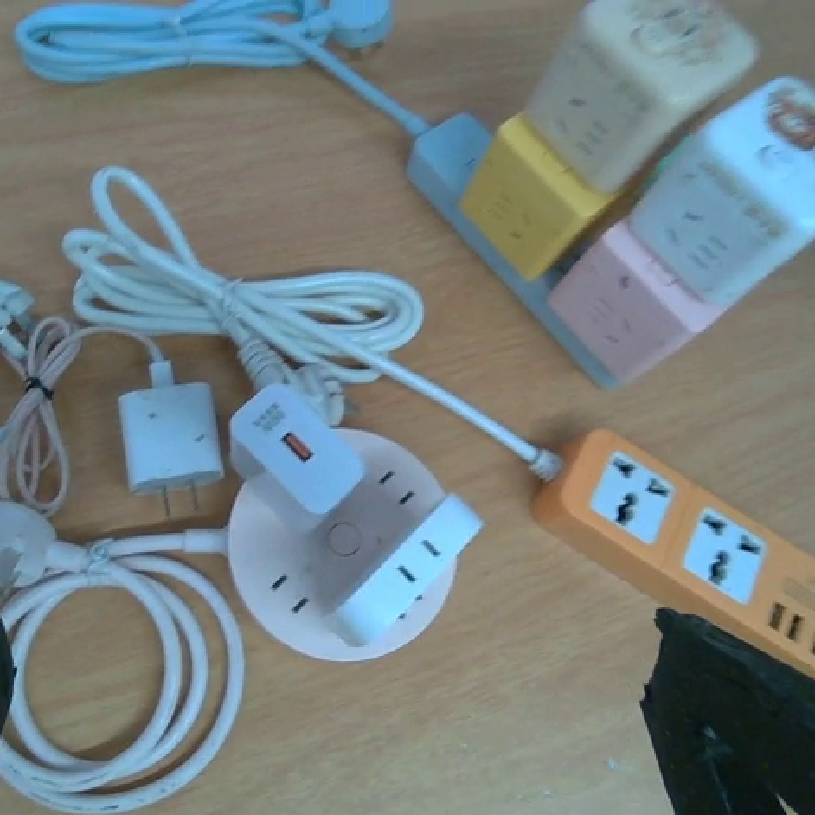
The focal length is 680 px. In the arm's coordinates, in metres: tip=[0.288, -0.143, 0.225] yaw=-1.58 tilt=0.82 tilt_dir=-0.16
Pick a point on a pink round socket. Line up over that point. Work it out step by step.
Pink round socket: pixel (277, 563)
Where the gripper would land: (248, 659)
Gap right in the picture ≈ 0.010 m
Gap up in the picture ≈ 0.038 m
Picture right, in the arm's axes = (cos(yaw), sin(yaw)) = (cos(-1.58), sin(-1.58)) = (-0.009, -1.000)
Picture up, in the arm's axes = (-sin(yaw), cos(yaw)) = (1.000, -0.009)
Move = gap right × picture right + gap up × picture up = 0.010 × (-0.009, -1.000) + 0.038 × (1.000, -0.009) = (0.038, -0.010) m
Goal = tip + move = (0.288, -0.143) + (0.038, -0.010) = (0.326, -0.153) m
Length of the move = √(0.038² + (-0.010)²) = 0.039 m
Lined up to begin with (within 0.02 m)? 0.039 ≥ 0.02, so no
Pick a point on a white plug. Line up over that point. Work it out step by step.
White plug: pixel (300, 466)
Where the gripper would land: (248, 659)
Gap right in the picture ≈ 0.012 m
Gap up in the picture ≈ 0.066 m
Picture right, in the arm's axes = (cos(yaw), sin(yaw)) = (cos(-1.58), sin(-1.58)) = (-0.009, -1.000)
Picture up, in the arm's axes = (-sin(yaw), cos(yaw)) = (1.000, -0.009)
Move = gap right × picture right + gap up × picture up = 0.012 × (-0.009, -1.000) + 0.066 × (1.000, -0.009) = (0.066, -0.013) m
Goal = tip + move = (0.288, -0.143) + (0.066, -0.013) = (0.354, -0.156) m
Length of the move = √(0.066² + (-0.013)²) = 0.067 m
Lined up to begin with (within 0.02 m)? 0.067 ≥ 0.02, so no
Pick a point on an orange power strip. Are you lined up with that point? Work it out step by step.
Orange power strip: pixel (620, 506)
Where the gripper would land: (248, 659)
Gap right in the picture ≈ 0.166 m
Gap up in the picture ≈ 0.068 m
Picture right, in the arm's axes = (cos(yaw), sin(yaw)) = (cos(-1.58), sin(-1.58)) = (-0.009, -1.000)
Picture up, in the arm's axes = (-sin(yaw), cos(yaw)) = (1.000, -0.009)
Move = gap right × picture right + gap up × picture up = 0.166 × (-0.009, -1.000) + 0.068 × (1.000, -0.009) = (0.067, -0.167) m
Goal = tip + move = (0.288, -0.143) + (0.067, -0.167) = (0.355, -0.310) m
Length of the move = √(0.067² + (-0.167)²) = 0.180 m
Lined up (within 0.02 m)? 0.180 ≥ 0.02, so no
